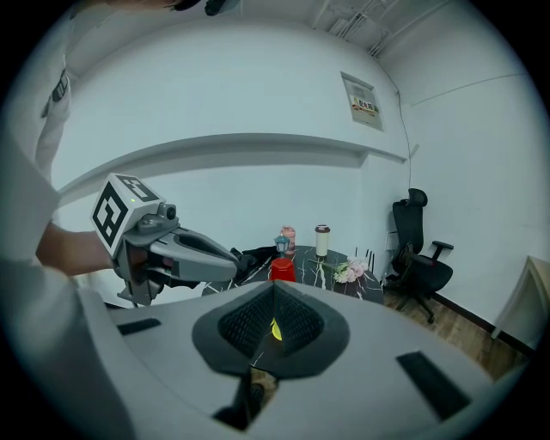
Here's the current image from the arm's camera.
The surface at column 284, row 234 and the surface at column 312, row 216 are 0.334 m apart.
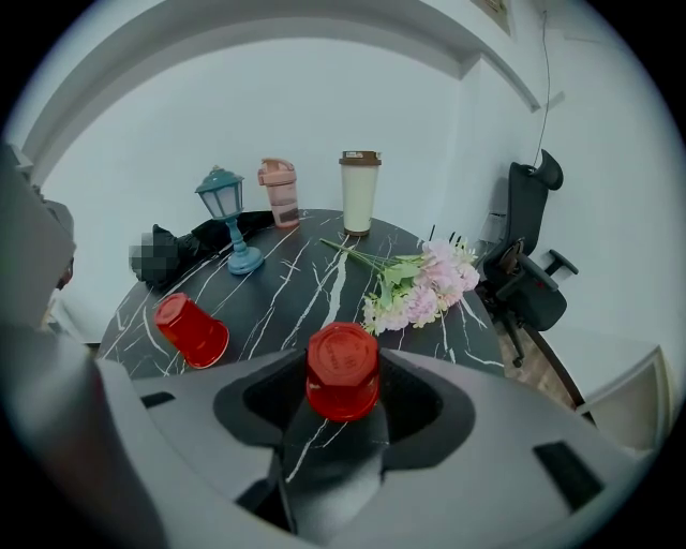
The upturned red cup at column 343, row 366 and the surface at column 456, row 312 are 0.208 m apart.
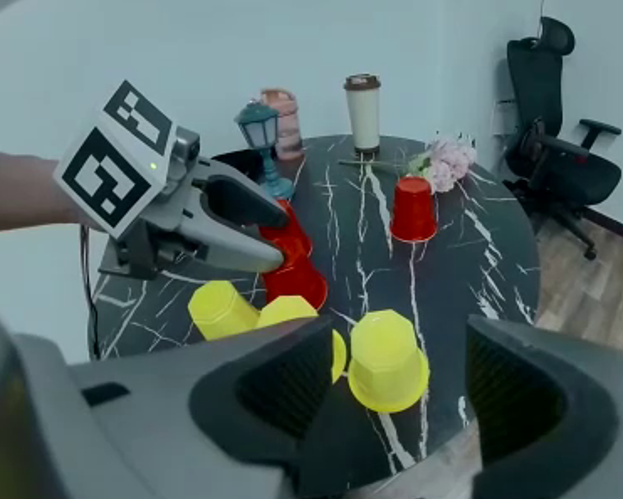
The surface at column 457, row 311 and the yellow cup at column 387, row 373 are 0.134 m apart.
